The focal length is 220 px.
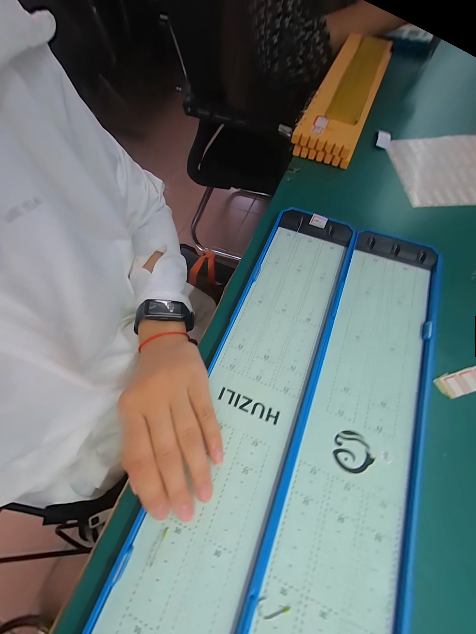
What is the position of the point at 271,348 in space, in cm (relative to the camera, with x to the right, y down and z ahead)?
(3.1, 3.0, 20.7)

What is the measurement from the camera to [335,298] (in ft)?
0.727

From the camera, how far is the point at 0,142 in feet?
0.459

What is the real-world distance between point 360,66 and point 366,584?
0.622 m

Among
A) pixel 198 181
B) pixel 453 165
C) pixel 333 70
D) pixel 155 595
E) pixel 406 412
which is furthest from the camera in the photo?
pixel 198 181

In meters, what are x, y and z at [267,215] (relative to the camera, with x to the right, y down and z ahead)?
(0.035, -0.122, 0.266)

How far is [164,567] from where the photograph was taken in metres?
0.149

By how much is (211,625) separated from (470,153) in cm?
56.5

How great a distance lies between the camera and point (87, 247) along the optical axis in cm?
20.9

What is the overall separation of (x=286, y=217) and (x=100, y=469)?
34.2cm

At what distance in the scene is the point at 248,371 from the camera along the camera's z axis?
0.198 m

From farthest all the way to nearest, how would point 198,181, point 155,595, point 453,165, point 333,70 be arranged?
1. point 198,181
2. point 333,70
3. point 453,165
4. point 155,595

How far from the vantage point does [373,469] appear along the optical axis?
168mm

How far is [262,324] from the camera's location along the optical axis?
8.46 inches

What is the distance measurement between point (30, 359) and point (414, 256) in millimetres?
362

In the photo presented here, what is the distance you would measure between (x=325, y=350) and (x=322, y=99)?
0.373m

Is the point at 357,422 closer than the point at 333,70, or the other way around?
the point at 357,422

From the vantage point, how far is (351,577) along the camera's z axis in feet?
0.478

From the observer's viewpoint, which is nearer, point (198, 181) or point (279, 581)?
point (279, 581)

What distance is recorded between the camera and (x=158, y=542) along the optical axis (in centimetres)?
15.4

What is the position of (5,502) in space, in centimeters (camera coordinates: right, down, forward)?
(-21.8, 17.5, 20.9)

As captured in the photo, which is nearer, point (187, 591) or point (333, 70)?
point (187, 591)

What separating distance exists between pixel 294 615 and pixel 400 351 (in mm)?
202
